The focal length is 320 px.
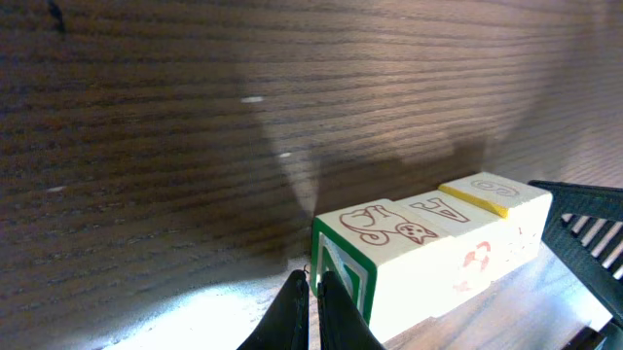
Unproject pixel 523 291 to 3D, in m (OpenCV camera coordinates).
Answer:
(0.158, 0.087, 0.235)

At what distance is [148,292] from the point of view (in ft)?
0.26

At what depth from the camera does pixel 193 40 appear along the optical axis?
0.07 meters

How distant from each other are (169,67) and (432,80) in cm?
8.4

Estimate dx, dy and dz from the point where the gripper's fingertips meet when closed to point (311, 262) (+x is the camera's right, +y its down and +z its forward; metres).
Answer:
(0.000, -0.005, 0.009)

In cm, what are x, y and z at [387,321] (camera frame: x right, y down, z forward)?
(2.1, 4.0, 8.7)

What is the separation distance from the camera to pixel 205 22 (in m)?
0.07

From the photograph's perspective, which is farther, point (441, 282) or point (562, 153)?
point (562, 153)

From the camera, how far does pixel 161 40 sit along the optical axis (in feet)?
0.21

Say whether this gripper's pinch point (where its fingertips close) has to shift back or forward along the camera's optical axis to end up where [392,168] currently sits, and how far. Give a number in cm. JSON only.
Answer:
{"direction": "forward", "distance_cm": 1.8}

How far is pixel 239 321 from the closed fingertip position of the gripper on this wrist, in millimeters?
25

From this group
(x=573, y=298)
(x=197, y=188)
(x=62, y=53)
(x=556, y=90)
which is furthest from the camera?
(x=573, y=298)

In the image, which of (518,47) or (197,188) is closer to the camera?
(197,188)

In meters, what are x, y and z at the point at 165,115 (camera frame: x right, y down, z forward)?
(-0.032, -0.013, 0.069)

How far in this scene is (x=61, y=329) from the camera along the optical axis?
0.07m

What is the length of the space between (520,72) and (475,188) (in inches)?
2.28

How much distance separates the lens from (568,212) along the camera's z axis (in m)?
0.12

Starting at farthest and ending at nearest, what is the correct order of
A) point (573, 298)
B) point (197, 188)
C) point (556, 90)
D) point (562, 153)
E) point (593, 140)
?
point (573, 298) > point (593, 140) > point (562, 153) > point (556, 90) > point (197, 188)

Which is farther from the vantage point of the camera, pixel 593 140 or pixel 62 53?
pixel 593 140

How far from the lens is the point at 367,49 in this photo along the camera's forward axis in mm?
91

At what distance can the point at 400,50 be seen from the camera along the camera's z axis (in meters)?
0.10

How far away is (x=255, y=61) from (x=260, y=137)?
19 millimetres

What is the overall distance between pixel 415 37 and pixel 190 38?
0.223 feet

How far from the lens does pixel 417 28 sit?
0.10 metres

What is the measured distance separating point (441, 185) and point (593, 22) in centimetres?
12.1

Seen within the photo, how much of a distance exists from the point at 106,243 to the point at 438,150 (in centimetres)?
11.2

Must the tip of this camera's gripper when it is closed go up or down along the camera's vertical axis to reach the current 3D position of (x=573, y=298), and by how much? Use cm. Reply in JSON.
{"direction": "down", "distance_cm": 9.8}
